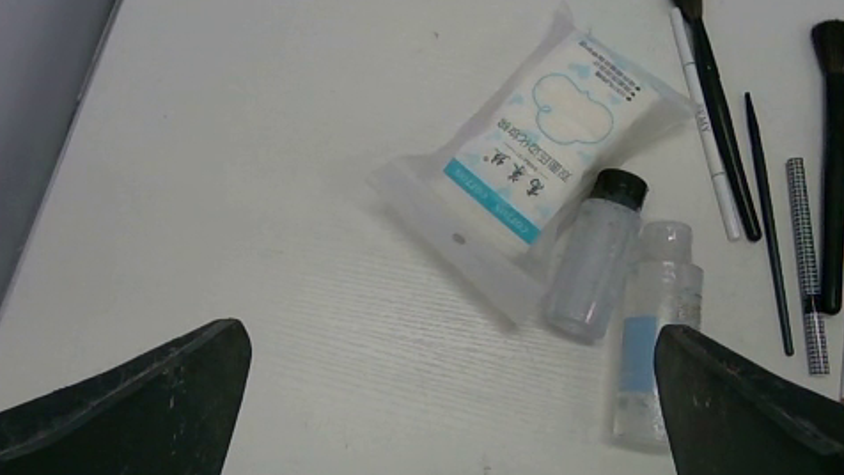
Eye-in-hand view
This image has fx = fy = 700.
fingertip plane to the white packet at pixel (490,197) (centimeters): 17.6
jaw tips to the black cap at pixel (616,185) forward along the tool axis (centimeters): 18.8
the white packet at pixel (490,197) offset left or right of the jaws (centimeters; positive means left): -1.2
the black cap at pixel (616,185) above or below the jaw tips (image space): above
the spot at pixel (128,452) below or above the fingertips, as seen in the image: below
